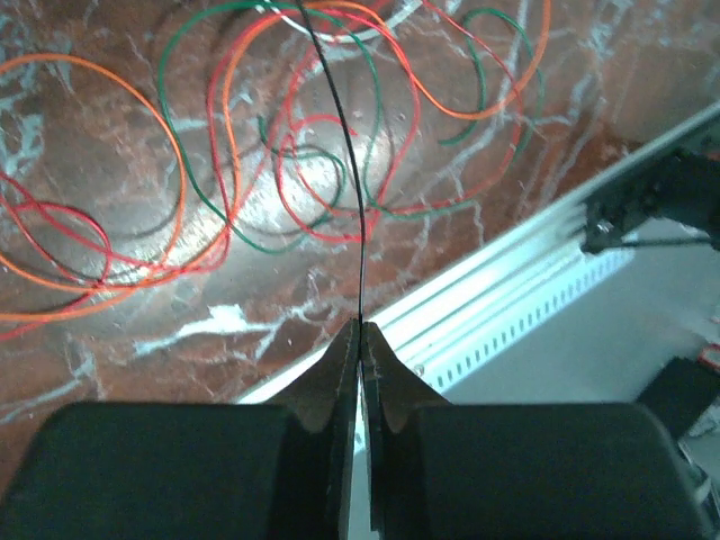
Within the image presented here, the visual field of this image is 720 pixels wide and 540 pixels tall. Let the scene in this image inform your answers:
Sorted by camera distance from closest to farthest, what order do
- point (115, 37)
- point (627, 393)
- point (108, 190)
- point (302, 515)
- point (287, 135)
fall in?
point (302, 515) < point (115, 37) < point (108, 190) < point (287, 135) < point (627, 393)

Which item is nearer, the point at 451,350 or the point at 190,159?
the point at 190,159

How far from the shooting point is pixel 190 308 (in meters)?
0.26

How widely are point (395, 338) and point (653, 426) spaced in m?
0.32

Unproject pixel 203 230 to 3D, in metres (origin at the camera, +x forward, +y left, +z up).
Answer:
(0.238, 0.086, 0.022)

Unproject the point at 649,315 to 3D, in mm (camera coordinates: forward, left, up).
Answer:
(562, -372, -57)

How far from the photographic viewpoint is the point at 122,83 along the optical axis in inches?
7.40

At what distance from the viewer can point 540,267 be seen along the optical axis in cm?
39.9

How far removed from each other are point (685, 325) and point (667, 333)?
0.05 meters

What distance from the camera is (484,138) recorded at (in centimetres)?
30.3

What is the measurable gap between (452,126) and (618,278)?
307mm

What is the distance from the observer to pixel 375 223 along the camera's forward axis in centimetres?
29.1

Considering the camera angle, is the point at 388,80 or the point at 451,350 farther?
the point at 451,350

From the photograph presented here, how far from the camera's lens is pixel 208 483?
0.03 m

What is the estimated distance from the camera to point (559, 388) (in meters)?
0.53

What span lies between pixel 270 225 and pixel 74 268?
0.10 m

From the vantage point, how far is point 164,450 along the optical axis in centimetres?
3.2

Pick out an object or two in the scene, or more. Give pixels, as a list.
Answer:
- black zip tie [354, 169]
